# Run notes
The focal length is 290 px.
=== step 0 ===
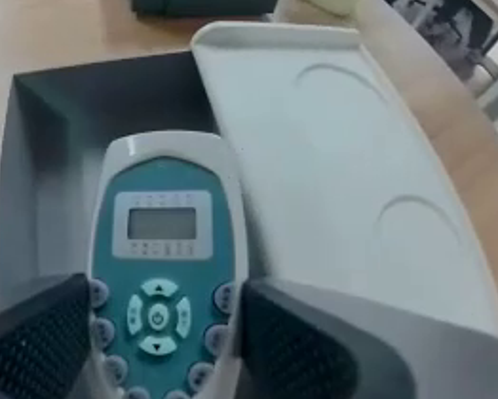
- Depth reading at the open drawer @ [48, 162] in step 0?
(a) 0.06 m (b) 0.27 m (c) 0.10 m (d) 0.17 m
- (d) 0.17 m
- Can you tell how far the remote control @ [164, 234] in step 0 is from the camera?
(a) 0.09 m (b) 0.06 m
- (a) 0.09 m
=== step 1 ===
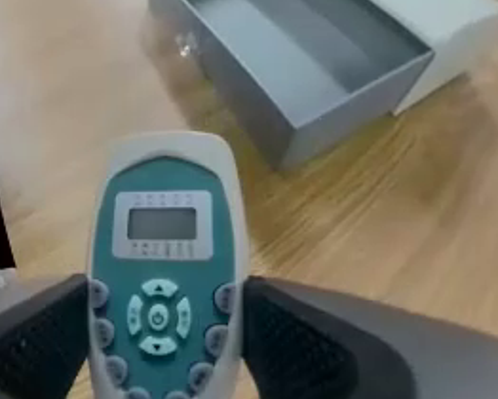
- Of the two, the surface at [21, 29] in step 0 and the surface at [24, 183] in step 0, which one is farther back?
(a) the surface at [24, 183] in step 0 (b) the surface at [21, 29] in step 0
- (b) the surface at [21, 29] in step 0
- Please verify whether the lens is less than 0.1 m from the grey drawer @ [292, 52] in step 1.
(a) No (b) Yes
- (a) No
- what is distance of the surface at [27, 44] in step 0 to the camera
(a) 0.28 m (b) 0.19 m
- (b) 0.19 m
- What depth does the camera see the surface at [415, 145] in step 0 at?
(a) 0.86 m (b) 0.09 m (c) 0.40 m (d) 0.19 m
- (d) 0.19 m
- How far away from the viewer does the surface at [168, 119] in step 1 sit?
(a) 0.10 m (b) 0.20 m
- (b) 0.20 m
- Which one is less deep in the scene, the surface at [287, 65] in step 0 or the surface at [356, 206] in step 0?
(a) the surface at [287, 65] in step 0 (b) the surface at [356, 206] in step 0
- (b) the surface at [356, 206] in step 0
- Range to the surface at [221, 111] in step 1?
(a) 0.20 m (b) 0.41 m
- (a) 0.20 m
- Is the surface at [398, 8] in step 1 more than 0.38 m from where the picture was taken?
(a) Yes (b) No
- (b) No
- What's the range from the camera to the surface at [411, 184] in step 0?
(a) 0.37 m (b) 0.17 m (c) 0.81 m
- (b) 0.17 m
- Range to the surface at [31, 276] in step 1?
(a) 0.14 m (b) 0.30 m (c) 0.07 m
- (a) 0.14 m
